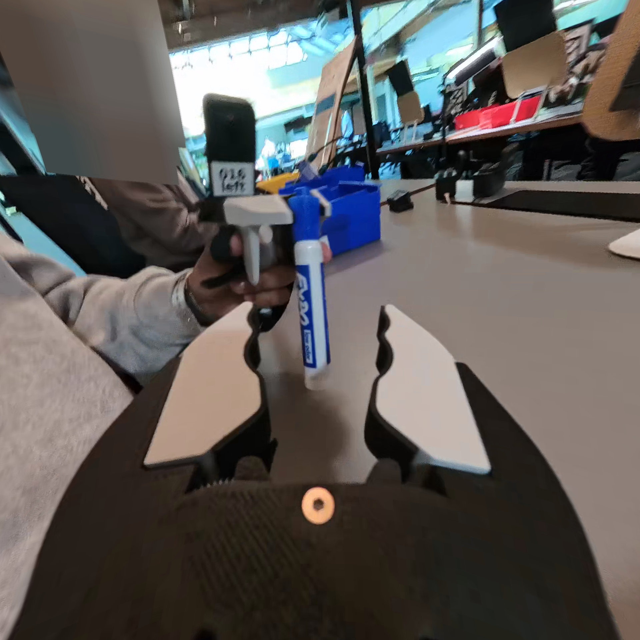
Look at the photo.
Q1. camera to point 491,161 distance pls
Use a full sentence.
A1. The z-distance from the camera to point 491,161 is 1.839 m.

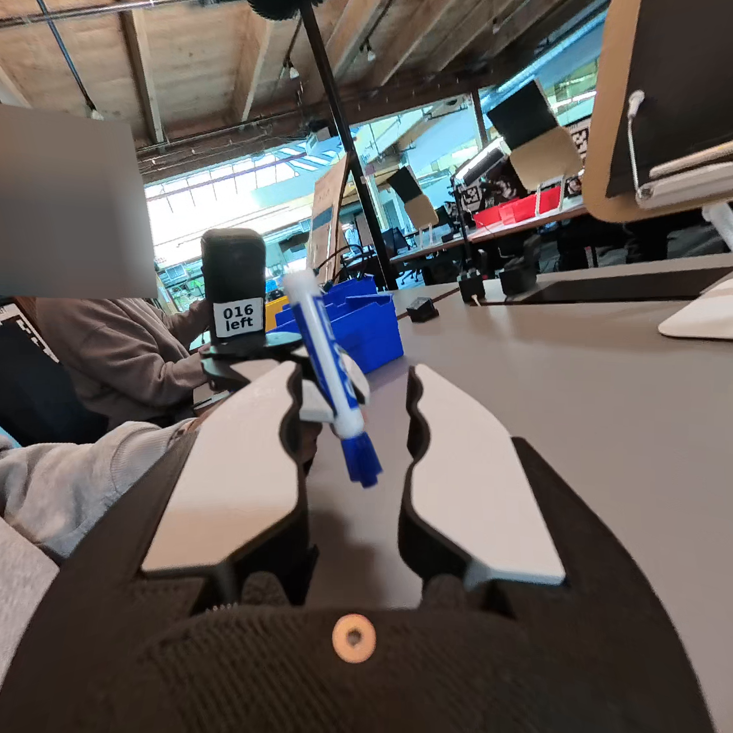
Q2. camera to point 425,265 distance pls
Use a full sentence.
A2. The z-distance from the camera to point 425,265 is 3.018 m.

